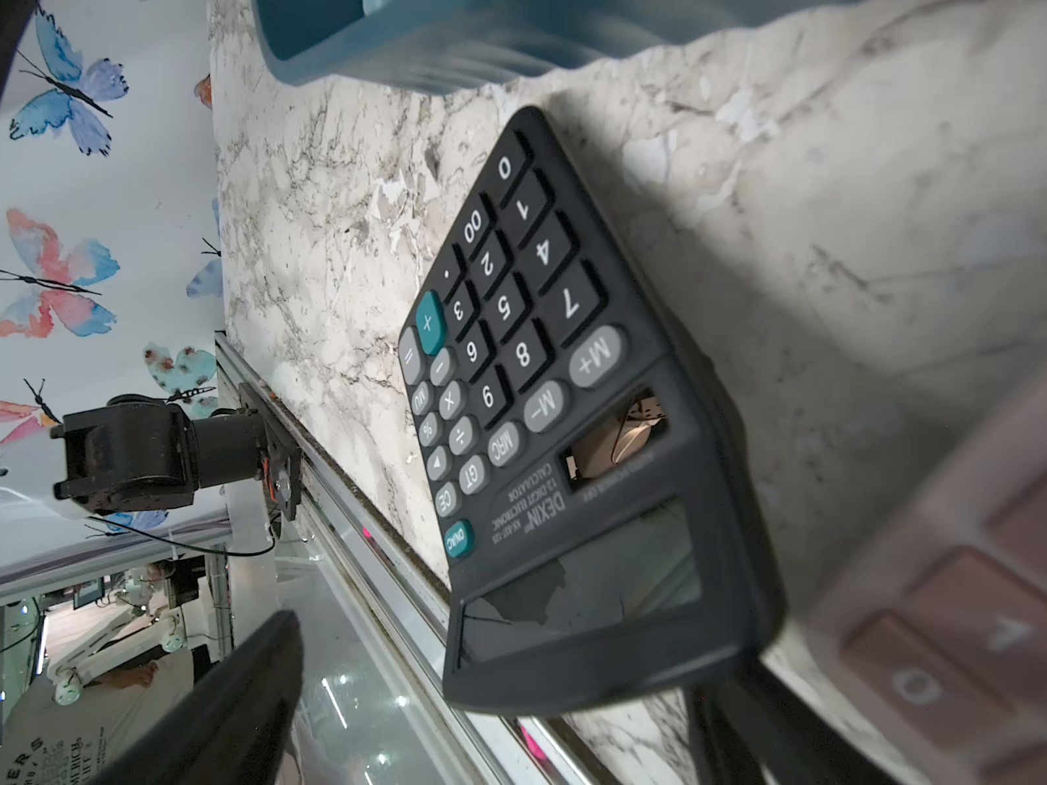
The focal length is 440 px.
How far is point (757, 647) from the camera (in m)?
0.071
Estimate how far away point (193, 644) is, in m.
1.135
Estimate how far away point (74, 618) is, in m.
1.068
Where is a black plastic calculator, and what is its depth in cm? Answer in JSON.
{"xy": [619, 590], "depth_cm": 9.5}
